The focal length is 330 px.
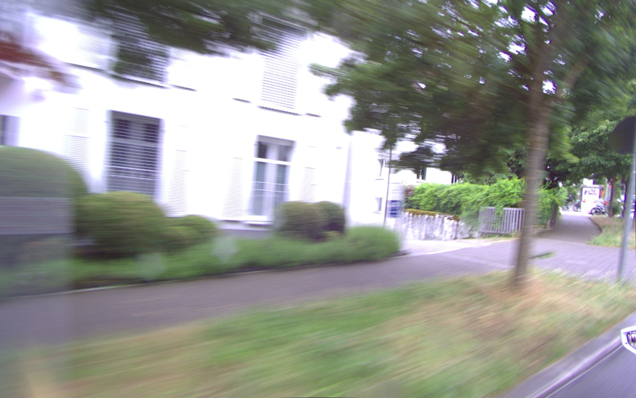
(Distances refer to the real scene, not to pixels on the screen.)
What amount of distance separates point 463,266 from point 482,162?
225cm

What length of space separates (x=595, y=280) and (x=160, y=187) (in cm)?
904

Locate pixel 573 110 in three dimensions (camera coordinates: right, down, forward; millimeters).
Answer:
(4061, -1404, 5231)

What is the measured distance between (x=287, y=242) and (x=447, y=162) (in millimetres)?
3860

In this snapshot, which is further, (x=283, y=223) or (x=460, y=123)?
(x=283, y=223)

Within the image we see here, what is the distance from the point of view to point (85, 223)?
5.08 metres

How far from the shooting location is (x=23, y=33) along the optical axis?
1333mm

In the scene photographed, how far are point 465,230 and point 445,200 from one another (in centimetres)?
220

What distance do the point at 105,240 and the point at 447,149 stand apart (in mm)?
5986

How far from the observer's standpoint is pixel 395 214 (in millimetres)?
8511

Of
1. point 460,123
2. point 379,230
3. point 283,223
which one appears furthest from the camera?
point 379,230

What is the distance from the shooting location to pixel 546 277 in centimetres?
555

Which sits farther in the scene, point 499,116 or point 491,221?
point 491,221

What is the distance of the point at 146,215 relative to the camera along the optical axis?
17.8ft

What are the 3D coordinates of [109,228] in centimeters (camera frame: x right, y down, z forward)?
(-332, 41, 512)

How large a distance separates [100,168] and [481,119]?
26.4ft

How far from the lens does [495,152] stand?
23.2 feet

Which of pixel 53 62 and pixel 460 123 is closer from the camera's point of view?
pixel 53 62

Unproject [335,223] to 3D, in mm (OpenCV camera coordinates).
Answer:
(354, 513, 7976)

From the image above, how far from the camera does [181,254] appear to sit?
18.0 feet

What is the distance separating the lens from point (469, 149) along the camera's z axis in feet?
19.9

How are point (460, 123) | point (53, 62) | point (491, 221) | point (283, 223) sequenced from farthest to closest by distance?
point (491, 221), point (283, 223), point (460, 123), point (53, 62)

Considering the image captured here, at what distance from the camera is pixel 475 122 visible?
573 centimetres
